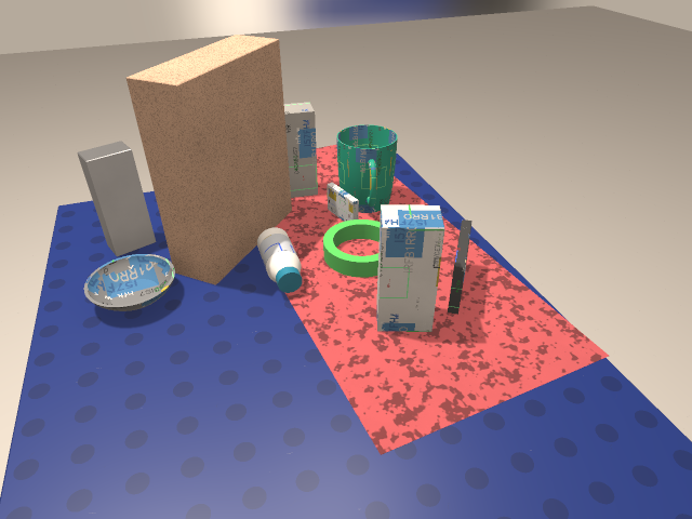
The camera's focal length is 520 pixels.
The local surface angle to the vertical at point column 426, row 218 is 90°.
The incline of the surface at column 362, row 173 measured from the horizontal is 88°.
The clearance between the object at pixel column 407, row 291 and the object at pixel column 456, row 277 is 2 cm.
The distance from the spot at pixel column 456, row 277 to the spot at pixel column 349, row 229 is 20 cm.
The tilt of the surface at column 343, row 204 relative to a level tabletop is 90°.
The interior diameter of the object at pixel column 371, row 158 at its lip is 9 cm.
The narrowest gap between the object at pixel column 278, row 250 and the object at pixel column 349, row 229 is 4 cm.
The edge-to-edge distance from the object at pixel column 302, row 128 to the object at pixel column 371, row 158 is 3 cm.
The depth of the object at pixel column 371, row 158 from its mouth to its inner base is 10 cm.
